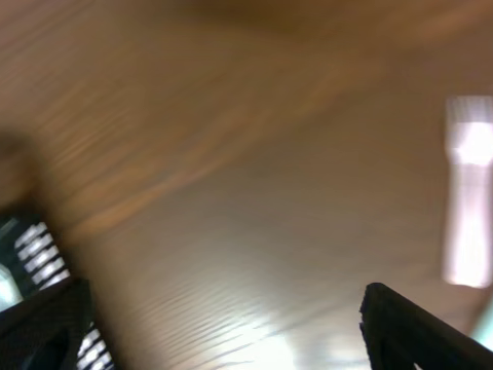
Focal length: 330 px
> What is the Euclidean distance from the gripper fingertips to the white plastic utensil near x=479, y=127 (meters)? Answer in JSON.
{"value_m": 0.291}
